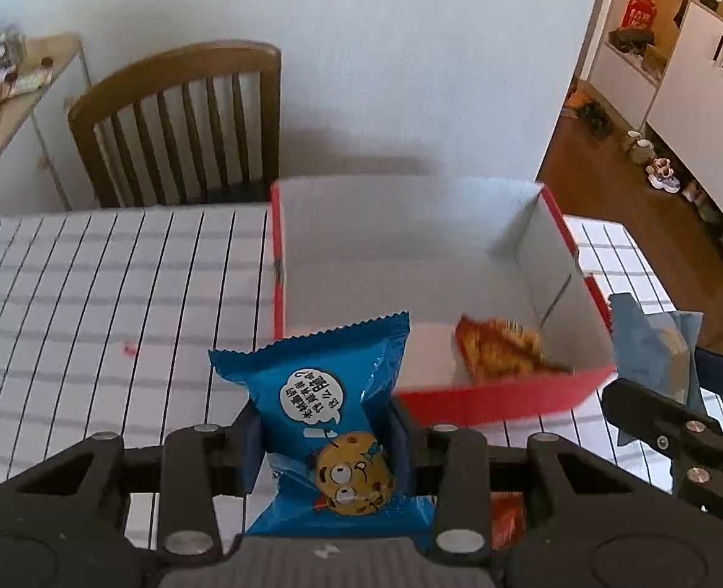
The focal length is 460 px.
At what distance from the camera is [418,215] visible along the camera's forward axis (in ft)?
1.549

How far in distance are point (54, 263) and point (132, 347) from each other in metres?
0.175

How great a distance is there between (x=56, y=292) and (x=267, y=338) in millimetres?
257

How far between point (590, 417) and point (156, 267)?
0.490 metres

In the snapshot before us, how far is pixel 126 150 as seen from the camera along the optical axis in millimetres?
833

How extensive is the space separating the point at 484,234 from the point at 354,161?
0.864 meters

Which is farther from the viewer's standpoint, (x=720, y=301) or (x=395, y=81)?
(x=720, y=301)

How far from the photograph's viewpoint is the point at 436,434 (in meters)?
0.102

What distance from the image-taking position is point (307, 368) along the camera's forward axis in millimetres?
132

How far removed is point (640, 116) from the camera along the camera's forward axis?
2189mm

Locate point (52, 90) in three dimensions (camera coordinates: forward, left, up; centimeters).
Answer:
(74.0, 63.4, 42.9)

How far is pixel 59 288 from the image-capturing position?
1.467 feet

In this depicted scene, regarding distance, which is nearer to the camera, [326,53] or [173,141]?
[173,141]

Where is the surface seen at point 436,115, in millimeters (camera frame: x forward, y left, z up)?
(1207, -212, 491)

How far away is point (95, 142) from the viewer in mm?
748

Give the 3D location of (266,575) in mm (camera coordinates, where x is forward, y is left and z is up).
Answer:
(52, 12, -37)

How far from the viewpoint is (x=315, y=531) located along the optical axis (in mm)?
119

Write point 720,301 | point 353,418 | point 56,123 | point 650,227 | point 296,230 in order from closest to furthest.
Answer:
point 353,418, point 296,230, point 56,123, point 720,301, point 650,227

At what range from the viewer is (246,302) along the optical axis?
463 mm

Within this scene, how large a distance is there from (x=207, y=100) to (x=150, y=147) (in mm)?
159

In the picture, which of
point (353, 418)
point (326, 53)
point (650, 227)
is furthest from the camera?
point (650, 227)

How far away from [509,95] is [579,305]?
0.979 metres

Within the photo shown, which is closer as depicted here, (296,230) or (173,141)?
(296,230)
